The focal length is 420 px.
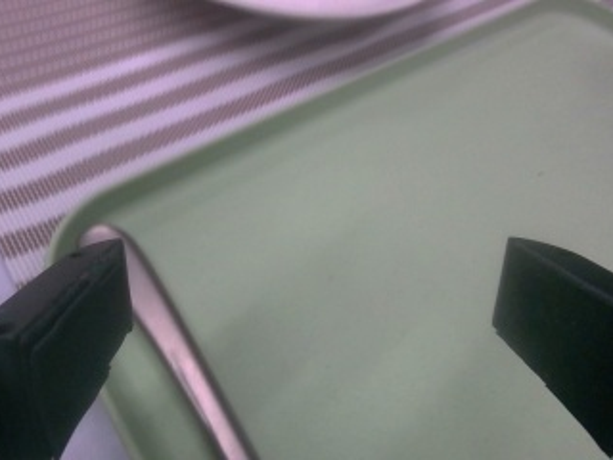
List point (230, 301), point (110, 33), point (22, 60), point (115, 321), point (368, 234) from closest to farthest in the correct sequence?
point (115, 321), point (230, 301), point (368, 234), point (22, 60), point (110, 33)

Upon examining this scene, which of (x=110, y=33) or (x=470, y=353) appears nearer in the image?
(x=470, y=353)

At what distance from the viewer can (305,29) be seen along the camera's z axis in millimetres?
252

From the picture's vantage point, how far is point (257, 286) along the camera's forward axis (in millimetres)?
153

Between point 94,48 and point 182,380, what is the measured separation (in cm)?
18.5

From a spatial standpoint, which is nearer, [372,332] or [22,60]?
[372,332]

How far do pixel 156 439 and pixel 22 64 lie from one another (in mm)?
195

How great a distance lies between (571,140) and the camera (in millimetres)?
235

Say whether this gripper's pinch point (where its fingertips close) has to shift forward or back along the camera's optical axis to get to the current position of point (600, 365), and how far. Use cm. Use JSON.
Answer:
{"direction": "back", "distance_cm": 4.2}

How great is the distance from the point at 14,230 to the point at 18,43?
0.123 m

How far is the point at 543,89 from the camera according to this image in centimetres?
25.7

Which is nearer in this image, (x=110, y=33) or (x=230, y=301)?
(x=230, y=301)

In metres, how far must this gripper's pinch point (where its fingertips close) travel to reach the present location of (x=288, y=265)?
0.049

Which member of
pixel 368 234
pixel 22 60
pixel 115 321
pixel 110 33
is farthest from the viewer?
pixel 110 33

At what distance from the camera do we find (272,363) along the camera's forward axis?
0.457 ft

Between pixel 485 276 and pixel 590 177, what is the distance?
9.6 cm

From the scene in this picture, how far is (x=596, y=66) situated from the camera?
28.2cm

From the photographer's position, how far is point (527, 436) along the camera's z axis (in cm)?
14.4

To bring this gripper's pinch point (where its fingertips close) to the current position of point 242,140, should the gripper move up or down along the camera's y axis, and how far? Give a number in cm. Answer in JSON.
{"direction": "up", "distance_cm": 4.6}

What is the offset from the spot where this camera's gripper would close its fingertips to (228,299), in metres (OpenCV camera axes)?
(-0.029, 0.019, 0.035)

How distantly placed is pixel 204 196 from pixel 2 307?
11.3 cm

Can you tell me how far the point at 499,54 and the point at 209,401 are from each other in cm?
26.3

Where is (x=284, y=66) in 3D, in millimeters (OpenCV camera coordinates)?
(-13, -91, 231)

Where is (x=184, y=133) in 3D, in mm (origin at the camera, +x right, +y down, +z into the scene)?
(-58, -46, 191)

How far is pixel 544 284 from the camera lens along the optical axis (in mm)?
82

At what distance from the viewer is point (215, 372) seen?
0.439ft

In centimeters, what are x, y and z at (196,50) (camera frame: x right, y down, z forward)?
(-6.2, -10.0, 22.7)
